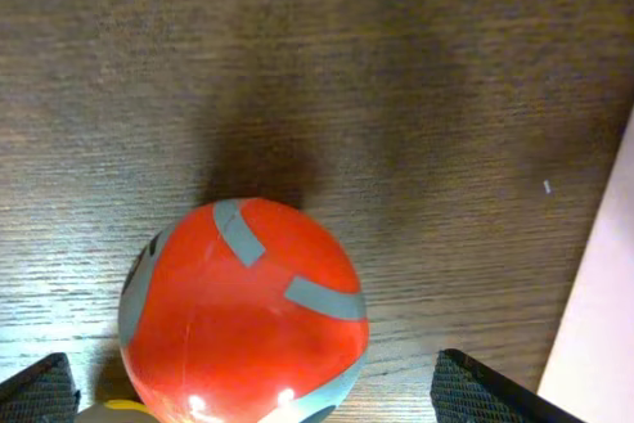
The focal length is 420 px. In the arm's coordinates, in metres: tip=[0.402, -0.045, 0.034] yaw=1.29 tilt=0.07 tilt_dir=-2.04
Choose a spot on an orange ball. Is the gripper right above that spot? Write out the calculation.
Orange ball: pixel (244, 322)
Spot straight below the gripper: (254, 373)
Gap right in the image ≈ -0.001 m
Gap up in the image ≈ 0.022 m
Image right, in the arm's axes = (cos(yaw), sin(yaw)) = (cos(1.29), sin(1.29)) = (0.277, 0.961)
Image up, in the arm's axes = (-sin(yaw), cos(yaw)) = (-0.961, 0.277)
Move = gap right × image right + gap up × image up = -0.001 × (0.277, 0.961) + 0.022 × (-0.961, 0.277) = (-0.021, 0.005) m
Goal = tip + move = (0.402, -0.045) + (-0.021, 0.005) = (0.381, -0.040) m
Distance to move = √((-0.021)² + 0.005²) = 0.022 m
Lined up (within 0.02 m)? 0.022 ≥ 0.02, so no
